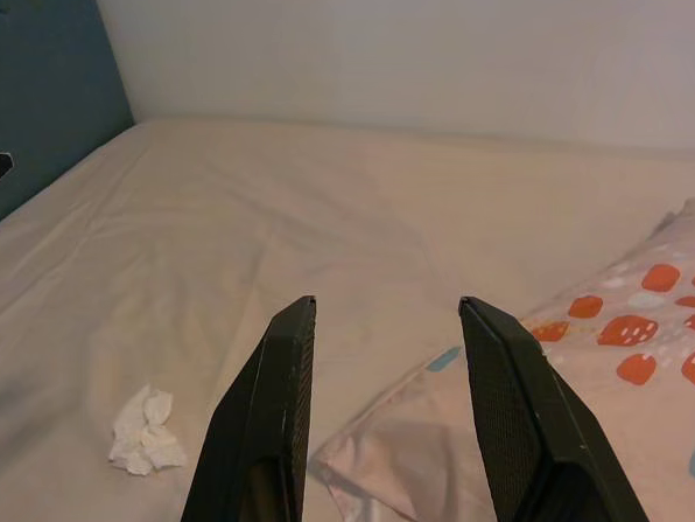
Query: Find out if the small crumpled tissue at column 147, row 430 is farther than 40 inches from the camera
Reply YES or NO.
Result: NO.
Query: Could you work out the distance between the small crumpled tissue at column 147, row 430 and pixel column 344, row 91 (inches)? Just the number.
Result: 26.8
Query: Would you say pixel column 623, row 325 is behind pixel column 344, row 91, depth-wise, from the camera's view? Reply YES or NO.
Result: NO.
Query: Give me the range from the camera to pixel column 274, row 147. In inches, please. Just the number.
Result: 33.8
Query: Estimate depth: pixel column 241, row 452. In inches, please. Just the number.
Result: 2.7
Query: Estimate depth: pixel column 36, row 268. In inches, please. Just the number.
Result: 23.8
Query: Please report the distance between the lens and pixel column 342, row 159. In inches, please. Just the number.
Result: 32.7
